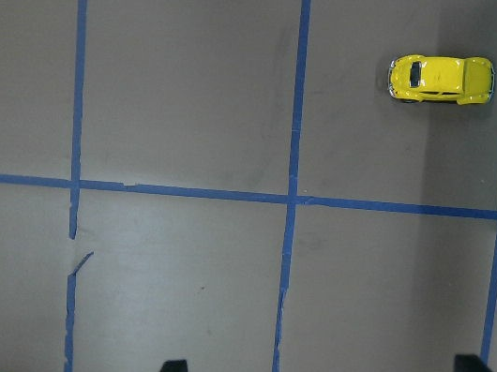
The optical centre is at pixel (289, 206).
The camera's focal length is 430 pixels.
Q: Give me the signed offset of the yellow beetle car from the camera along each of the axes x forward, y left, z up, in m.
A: (0.453, -0.135, 0.135)
